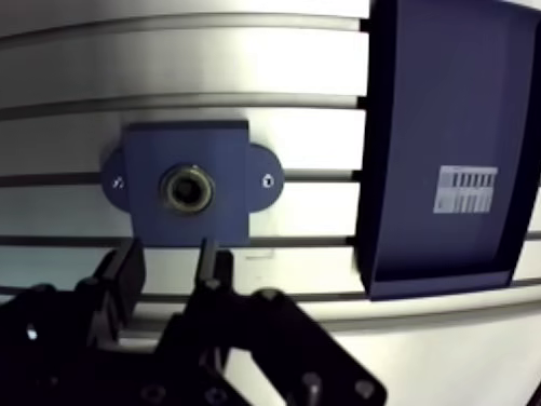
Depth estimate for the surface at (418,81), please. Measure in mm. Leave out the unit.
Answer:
245
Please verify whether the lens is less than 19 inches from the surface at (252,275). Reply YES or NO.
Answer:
YES
